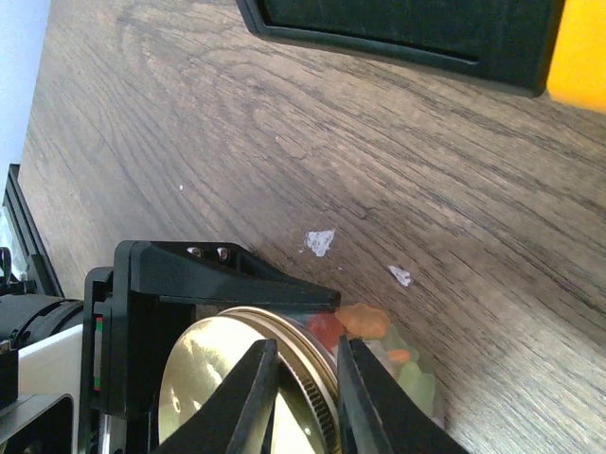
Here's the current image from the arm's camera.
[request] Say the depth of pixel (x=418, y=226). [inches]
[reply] 5.5
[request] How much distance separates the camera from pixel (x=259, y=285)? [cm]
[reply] 14.1
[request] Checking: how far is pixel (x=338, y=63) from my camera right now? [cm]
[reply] 16.6
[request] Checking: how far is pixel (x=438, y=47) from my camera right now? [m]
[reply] 0.102
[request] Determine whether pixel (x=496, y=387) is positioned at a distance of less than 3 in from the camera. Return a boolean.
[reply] false
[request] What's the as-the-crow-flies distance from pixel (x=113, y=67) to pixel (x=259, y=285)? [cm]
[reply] 28.8
